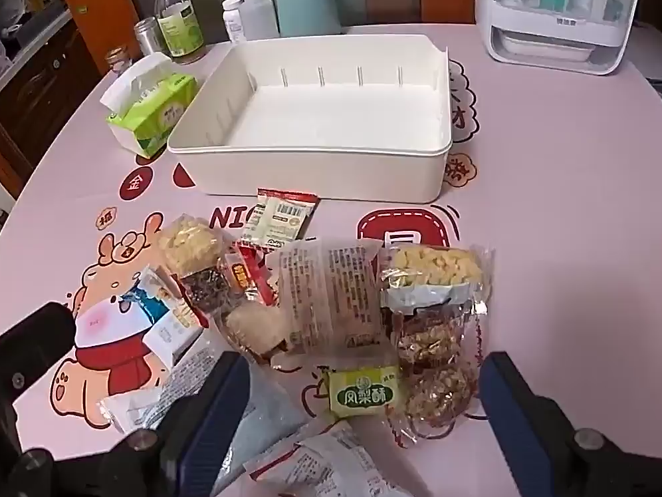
Input: If tape were laid horizontally from the left edge of the picture, which would it reach using less tape, the green tissue pack at [151, 112] or the red-and-white packet at [284, 218]?
Output: The green tissue pack
Input: For someone behind the camera facing the same way, is the green tissue pack at [151, 112] on their left-hand side?
Output: Yes
